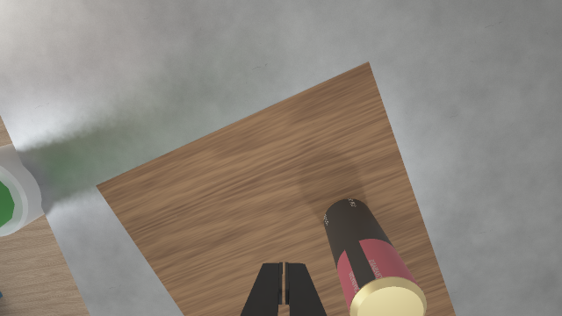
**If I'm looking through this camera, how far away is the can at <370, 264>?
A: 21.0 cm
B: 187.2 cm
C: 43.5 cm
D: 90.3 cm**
A

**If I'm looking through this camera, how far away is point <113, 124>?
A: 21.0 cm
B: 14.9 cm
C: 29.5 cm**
C

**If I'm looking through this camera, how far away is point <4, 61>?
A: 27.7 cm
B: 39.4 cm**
A

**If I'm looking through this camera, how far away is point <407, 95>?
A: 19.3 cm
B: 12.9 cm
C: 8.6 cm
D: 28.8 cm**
D

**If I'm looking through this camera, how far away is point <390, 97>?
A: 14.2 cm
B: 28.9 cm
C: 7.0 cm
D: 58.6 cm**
B

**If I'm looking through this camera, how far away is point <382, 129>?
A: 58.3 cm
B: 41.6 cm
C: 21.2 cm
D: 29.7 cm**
D

